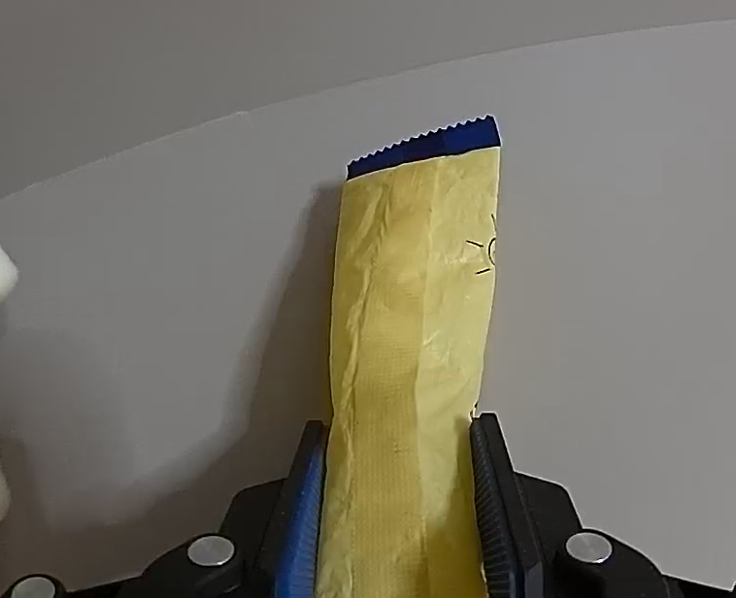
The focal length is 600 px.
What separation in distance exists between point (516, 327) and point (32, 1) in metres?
0.206

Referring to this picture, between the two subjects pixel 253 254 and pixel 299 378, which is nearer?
pixel 299 378

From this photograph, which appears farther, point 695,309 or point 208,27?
point 208,27

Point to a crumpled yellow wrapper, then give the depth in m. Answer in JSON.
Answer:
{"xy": [414, 314], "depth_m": 0.124}

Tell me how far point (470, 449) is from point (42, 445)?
0.126 metres

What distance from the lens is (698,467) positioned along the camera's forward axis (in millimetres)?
131

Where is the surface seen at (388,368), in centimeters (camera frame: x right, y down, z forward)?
(0.4, 1.4, 11.8)

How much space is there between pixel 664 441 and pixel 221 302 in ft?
0.436

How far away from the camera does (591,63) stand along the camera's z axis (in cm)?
23.9

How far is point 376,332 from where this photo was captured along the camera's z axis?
0.404 ft

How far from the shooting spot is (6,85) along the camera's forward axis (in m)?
0.199

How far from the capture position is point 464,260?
137mm

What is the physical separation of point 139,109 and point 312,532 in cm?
20.1

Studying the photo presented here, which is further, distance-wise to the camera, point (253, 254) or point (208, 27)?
point (208, 27)

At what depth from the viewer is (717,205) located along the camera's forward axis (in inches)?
7.18

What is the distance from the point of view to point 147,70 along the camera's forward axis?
0.715ft

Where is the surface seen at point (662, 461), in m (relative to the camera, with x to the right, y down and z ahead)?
(0.074, 0.042, 0.134)

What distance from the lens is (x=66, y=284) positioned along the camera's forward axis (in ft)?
0.628
